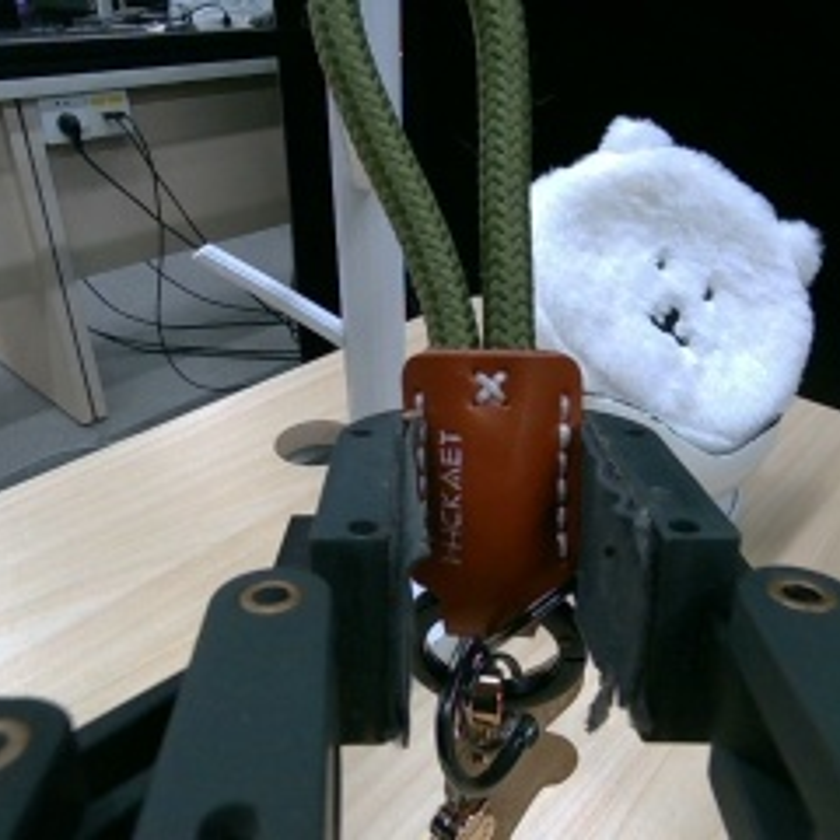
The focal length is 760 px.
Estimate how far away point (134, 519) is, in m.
0.374
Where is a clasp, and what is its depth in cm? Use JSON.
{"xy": [484, 712], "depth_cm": 9.5}
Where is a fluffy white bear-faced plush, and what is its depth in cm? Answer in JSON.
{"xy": [673, 299], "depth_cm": 32.0}
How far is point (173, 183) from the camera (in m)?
1.554
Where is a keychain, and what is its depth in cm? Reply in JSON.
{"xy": [488, 481], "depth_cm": 9.8}
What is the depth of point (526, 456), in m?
0.098
